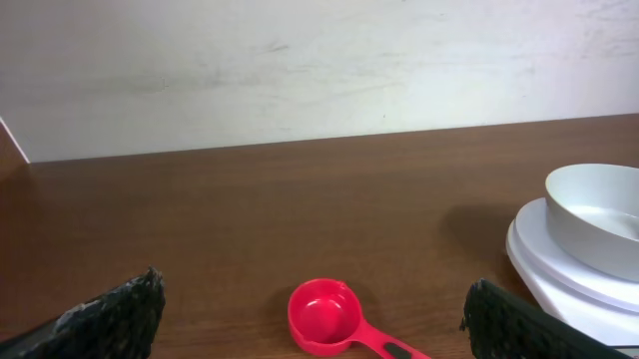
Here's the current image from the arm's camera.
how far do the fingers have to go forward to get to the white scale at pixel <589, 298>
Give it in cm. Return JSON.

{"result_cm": 11.4}

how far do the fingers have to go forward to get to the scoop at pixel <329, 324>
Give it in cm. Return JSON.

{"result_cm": 11.8}

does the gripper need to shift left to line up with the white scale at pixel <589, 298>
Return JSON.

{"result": false}

